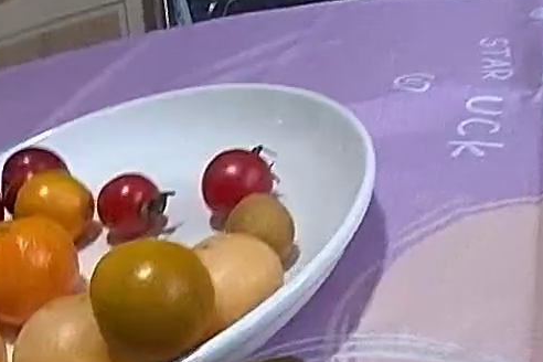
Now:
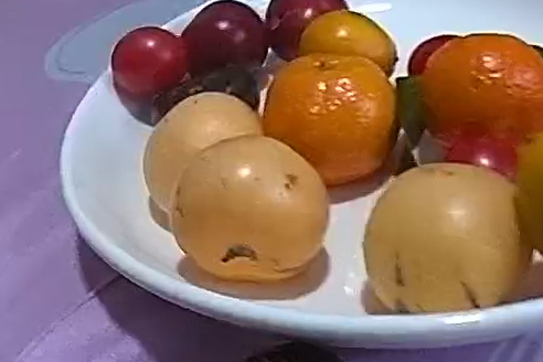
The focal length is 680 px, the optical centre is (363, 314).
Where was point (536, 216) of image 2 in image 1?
[106, 327]
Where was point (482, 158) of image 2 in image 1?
hidden
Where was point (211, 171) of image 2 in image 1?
out of view
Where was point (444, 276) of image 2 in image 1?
out of view
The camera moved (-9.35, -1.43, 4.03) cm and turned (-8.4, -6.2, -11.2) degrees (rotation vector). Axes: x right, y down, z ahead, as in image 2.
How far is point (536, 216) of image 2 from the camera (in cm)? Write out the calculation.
Match in image 1: (106, 327)
Lens distortion: too large to triangulate
Depth ≈ 15.6 cm
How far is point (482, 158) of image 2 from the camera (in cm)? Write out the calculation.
Match in image 1: hidden, so can't triangulate
Depth ≈ 20.2 cm
